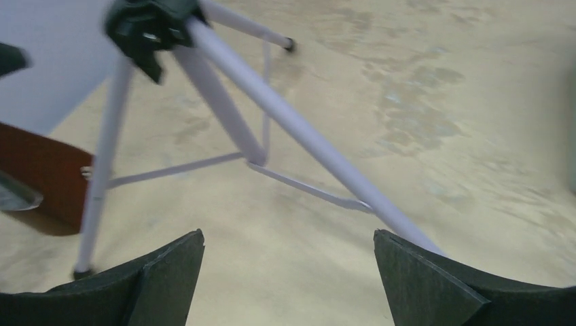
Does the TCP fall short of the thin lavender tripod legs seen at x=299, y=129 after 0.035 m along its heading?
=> yes
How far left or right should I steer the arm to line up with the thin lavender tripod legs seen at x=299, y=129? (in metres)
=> right by 0.007
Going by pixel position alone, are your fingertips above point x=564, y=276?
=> yes
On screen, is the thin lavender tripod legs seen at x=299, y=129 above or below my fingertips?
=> above
